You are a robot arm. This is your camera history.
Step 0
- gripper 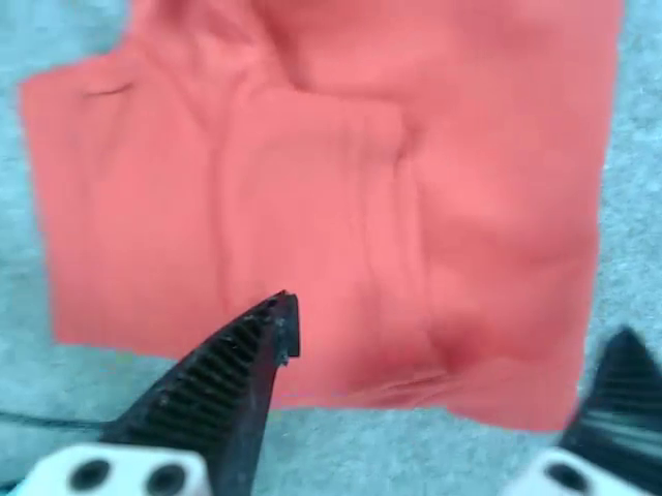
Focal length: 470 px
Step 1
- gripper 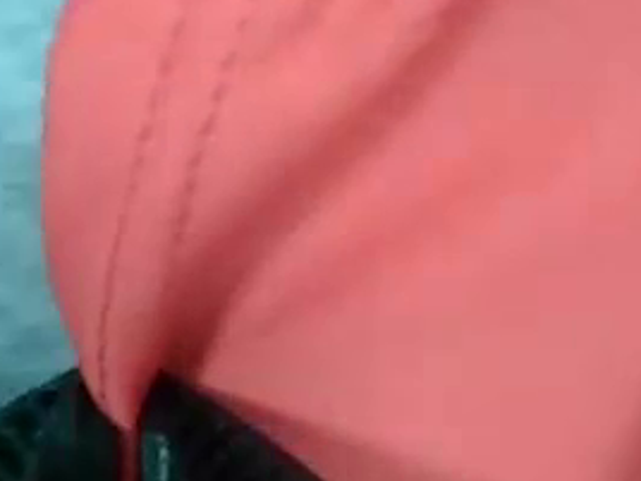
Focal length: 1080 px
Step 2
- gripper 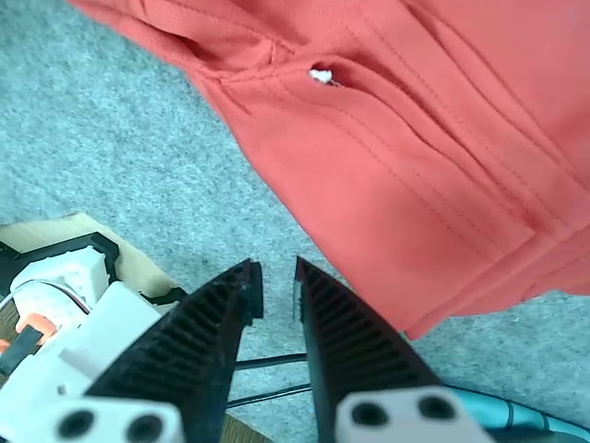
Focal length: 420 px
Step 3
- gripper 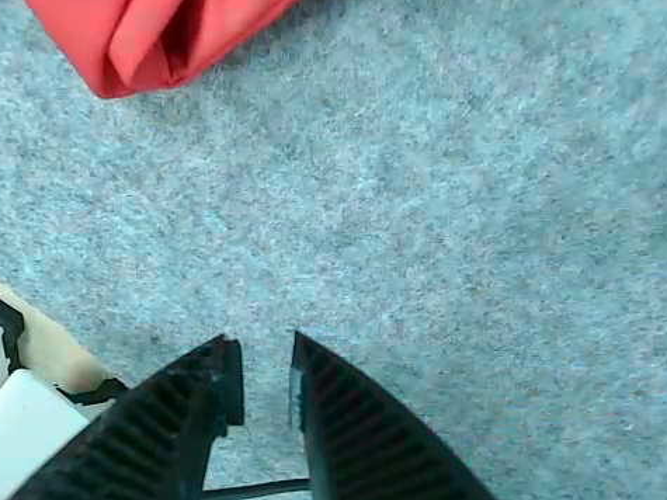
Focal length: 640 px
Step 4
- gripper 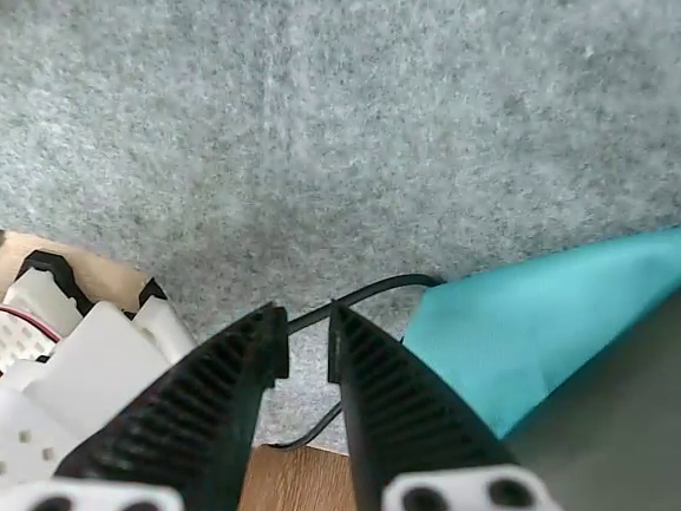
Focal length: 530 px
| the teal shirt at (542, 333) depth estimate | 17 cm |
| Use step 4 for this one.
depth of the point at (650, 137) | 15 cm |
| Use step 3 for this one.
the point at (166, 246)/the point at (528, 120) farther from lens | The point at (166, 246) |
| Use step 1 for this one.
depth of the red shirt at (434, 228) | 11 cm |
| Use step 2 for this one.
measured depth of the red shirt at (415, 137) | 16 cm |
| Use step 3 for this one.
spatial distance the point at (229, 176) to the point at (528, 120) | 8 cm |
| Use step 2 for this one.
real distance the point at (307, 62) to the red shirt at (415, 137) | 5 cm |
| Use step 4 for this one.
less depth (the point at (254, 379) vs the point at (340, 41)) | The point at (254, 379) |
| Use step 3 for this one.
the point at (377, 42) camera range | 16 cm |
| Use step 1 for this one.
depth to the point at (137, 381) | 11 cm |
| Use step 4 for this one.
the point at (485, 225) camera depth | 17 cm |
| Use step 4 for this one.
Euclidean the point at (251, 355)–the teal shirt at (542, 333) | 10 cm |
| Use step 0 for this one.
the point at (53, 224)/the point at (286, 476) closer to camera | The point at (53, 224) |
